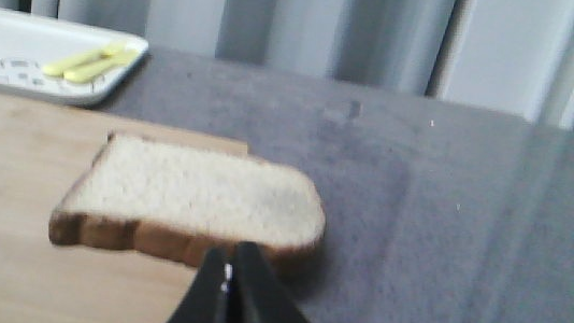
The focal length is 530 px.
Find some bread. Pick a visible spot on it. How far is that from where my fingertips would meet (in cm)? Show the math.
Where the fingertips would meet: pixel (240, 285), depth ~ 11.7 cm
Bread: pixel (157, 198), depth ~ 28.0 cm
Forward = object depth - fingertip depth = 28.0 - 11.7 = 16.3 cm
Right of the fingertips ~ -4.0 cm
Down from the fingertips ~ -0.1 cm
Total distance = sqrt(forward**2 + right**2 + down**2) = sqrt(16.3**2 + (-4.0)**2 + (-0.1)**2) = 16.8 cm
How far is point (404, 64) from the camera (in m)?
0.743
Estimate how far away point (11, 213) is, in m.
0.274
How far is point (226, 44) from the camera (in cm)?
75.0
